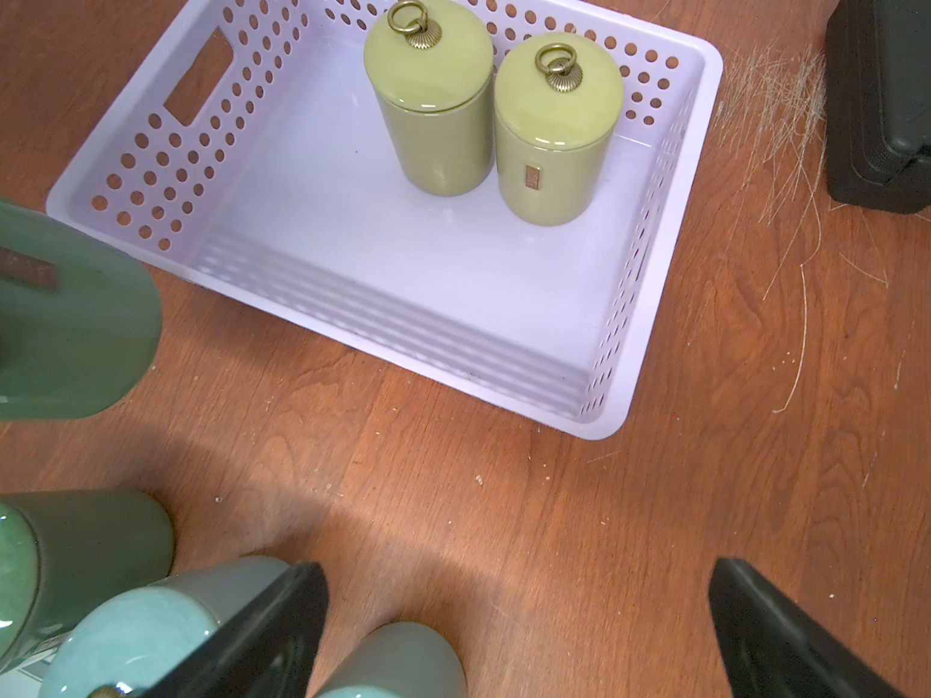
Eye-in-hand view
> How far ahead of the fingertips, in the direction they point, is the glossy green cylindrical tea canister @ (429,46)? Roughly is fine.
0.23 m
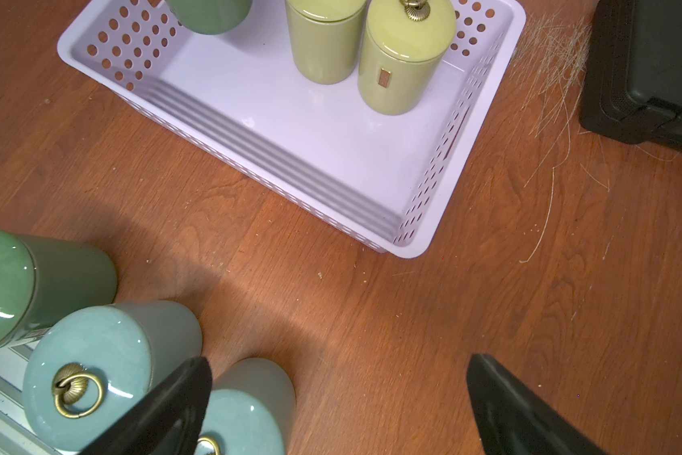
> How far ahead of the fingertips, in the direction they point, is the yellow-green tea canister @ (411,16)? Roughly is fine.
0.21 m
